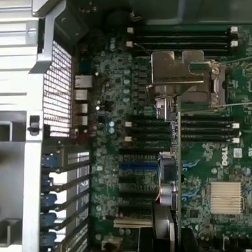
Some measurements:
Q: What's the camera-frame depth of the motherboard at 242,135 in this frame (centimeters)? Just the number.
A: 39.2
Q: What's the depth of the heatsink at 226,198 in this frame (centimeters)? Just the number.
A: 38.2
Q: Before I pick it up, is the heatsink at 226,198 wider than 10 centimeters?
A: no
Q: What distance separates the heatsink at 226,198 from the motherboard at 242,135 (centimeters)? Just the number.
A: 9.2
